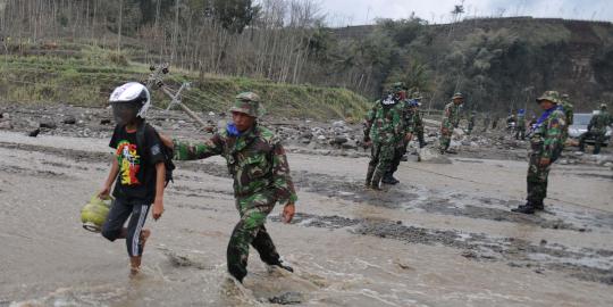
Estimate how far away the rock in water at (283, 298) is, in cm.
416.8
